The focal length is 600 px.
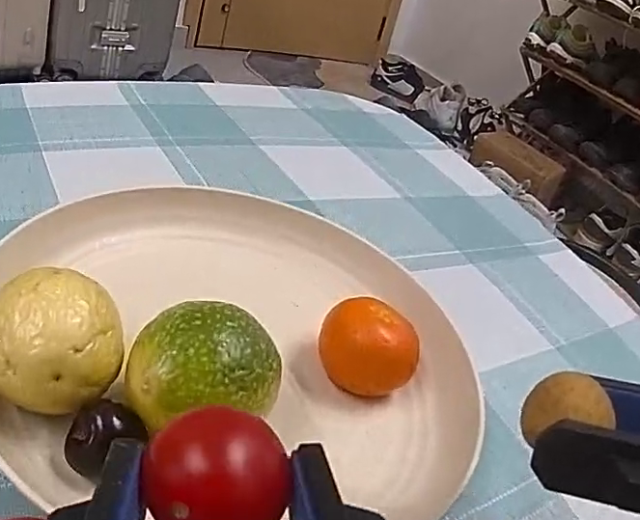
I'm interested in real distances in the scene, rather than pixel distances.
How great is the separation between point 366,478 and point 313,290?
102mm

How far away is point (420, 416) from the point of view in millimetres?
232

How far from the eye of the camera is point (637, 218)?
149.8 cm

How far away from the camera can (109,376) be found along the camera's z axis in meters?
0.170

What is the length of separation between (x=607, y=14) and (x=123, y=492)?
1712 millimetres

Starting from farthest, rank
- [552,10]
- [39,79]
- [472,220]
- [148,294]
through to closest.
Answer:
[552,10], [39,79], [472,220], [148,294]

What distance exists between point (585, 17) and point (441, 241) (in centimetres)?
165.5

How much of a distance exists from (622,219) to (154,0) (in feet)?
4.683

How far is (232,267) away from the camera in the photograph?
27.3 centimetres

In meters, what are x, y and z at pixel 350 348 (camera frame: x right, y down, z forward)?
(0.012, 0.033, 0.222)

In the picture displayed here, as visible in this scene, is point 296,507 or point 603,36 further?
point 603,36

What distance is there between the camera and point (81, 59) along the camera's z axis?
56.42 inches

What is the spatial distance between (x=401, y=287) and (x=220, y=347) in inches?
4.94

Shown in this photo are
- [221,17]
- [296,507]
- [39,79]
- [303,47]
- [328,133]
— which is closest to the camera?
[296,507]

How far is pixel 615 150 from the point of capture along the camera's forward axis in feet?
5.107

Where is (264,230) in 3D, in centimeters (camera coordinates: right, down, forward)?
(-2.7, -1.5, 29.1)

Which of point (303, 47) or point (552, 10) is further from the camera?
point (303, 47)

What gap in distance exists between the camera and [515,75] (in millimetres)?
1996

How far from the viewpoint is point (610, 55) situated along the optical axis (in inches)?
60.36

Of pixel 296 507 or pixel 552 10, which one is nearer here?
pixel 296 507

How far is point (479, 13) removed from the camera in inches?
82.37

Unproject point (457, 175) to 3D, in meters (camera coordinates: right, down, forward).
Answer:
(0.115, -0.071, 0.483)

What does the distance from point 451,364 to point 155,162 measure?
0.709 feet
